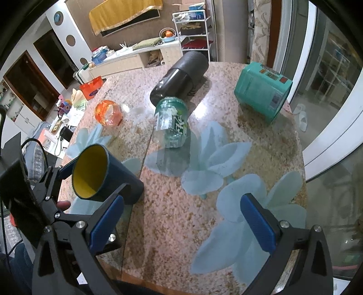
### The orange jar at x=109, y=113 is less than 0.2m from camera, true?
Nope.

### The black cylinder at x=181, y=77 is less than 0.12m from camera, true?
Nope.

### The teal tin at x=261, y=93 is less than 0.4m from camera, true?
Yep.

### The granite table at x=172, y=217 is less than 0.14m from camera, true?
Nope.

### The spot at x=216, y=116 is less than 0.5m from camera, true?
Yep.

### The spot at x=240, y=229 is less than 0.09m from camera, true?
Nope.

